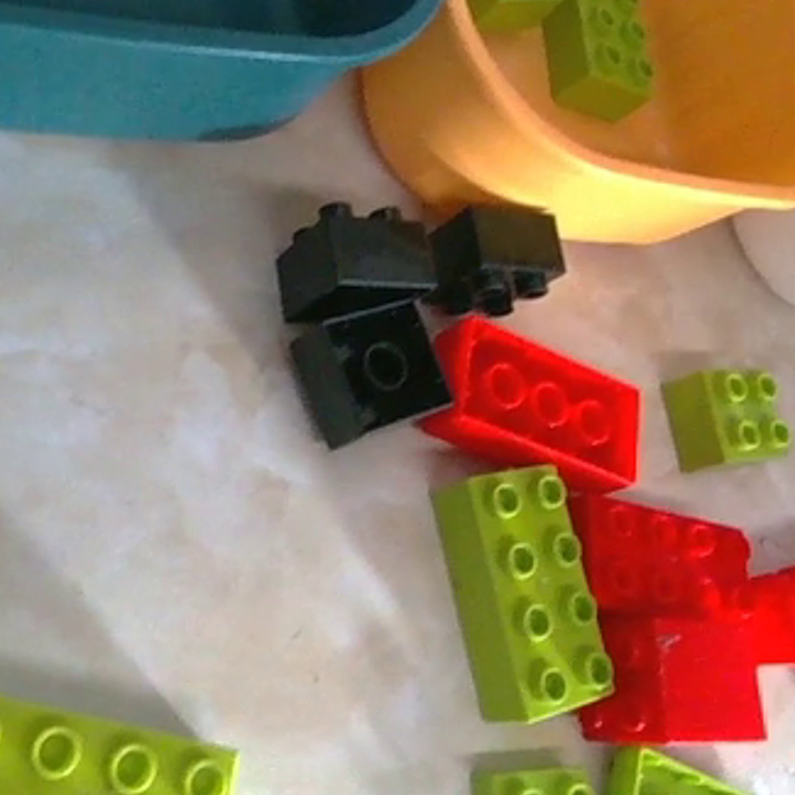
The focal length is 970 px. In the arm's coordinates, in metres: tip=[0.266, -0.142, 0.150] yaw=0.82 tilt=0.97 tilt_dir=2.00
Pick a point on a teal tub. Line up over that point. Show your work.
Teal tub: pixel (96, 55)
Where the gripper would land: (29, 711)
Error right in the image ≈ -0.013 m (as if seen from straight overhead; perspective puts the point's pixel right of the landing spot)
Error up in the image ≈ 0.125 m
Image right, in the arm's axes = (cos(yaw), sin(yaw)) = (cos(0.82), sin(0.82)) = (0.682, 0.731)
Image up, in the arm's axes = (-sin(yaw), cos(yaw)) = (-0.731, 0.682)
Move = error right × image right + error up × image up = -0.013 × (0.682, 0.731) + 0.125 × (-0.731, 0.682) = (-0.100, 0.076) m
Goal = tip + move = (0.266, -0.142) + (-0.100, 0.076) = (0.166, -0.066) m
Distance to move = √((-0.100)² + 0.076²) = 0.126 m
Lined up before moving (within 0.02 m)? 0.126 ≥ 0.02, so no
